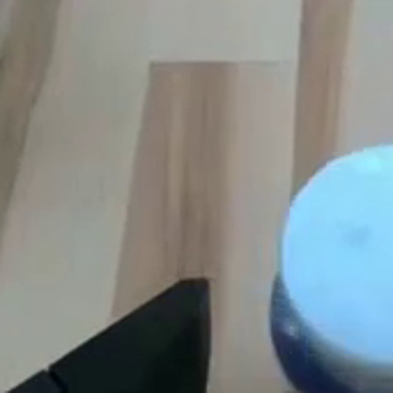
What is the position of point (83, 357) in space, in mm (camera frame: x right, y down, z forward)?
(-12, 17, 81)

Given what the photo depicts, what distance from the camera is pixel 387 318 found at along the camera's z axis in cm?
9.0

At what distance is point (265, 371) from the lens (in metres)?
0.176

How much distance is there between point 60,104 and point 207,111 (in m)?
0.043

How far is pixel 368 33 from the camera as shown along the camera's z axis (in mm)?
211

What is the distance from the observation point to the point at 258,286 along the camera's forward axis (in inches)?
7.31

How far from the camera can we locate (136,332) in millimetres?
88

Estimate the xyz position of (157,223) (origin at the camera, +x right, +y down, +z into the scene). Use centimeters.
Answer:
(-0.9, 0.7, 19.8)

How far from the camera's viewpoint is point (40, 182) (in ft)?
0.690

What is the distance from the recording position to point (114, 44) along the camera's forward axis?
22.6 cm

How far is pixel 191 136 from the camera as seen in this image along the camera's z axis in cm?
20.7

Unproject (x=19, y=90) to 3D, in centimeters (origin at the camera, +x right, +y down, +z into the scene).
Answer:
(-5.1, -3.1, 22.5)

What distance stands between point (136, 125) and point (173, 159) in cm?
1.6

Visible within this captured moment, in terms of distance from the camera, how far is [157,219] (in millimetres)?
199
